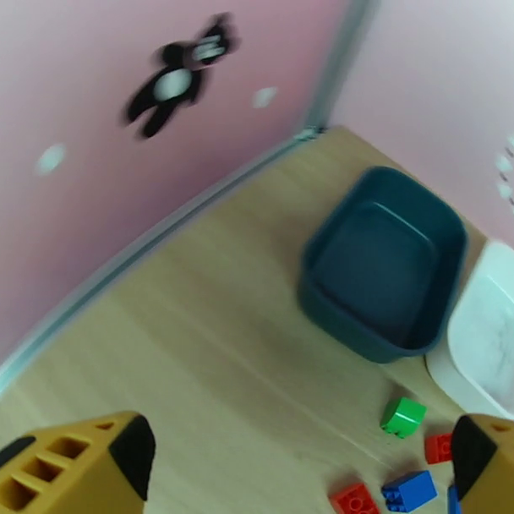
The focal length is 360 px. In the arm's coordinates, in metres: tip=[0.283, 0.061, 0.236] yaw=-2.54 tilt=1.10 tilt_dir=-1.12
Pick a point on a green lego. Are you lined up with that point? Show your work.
Green lego: at (403, 414)
Spot straight below the gripper: (226, 461)
Offset right in the image ≈ 0.164 m
Offset up in the image ≈ 0.045 m
Image right, in the arm's axes = (cos(yaw), sin(yaw)) = (cos(-2.54), sin(-2.54)) = (-0.824, -0.566)
Image up, in the arm's axes = (-sin(yaw), cos(yaw)) = (0.566, -0.824)
Move = offset right × image right + offset up × image up = 0.164 × (-0.824, -0.566) + 0.045 × (0.566, -0.824) = (-0.110, -0.130) m
Target = tip + move = (0.283, 0.061) + (-0.110, -0.130) = (0.173, -0.069) m
Length of the move = √((-0.110)² + (-0.130)²) = 0.170 m
Lined up (within 0.02 m)? 0.170 ≥ 0.02, so no
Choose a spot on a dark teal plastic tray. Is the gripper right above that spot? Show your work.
Dark teal plastic tray: at (382, 265)
Spot straight below the gripper: (226, 461)
Offset right in the image ≈ 0.174 m
Offset up in the image ≈ 0.238 m
Image right, in the arm's axes = (cos(yaw), sin(yaw)) = (cos(-2.54), sin(-2.54)) = (-0.824, -0.566)
Image up, in the arm's axes = (-sin(yaw), cos(yaw)) = (0.566, -0.824)
Move = offset right × image right + offset up × image up = 0.174 × (-0.824, -0.566) + 0.238 × (0.566, -0.824) = (-0.009, -0.295) m
Target = tip + move = (0.283, 0.061) + (-0.009, -0.295) = (0.274, -0.234) m
Length of the move = √((-0.009)² + (-0.295)²) = 0.295 m
Lined up (within 0.02 m)? 0.295 ≥ 0.02, so no
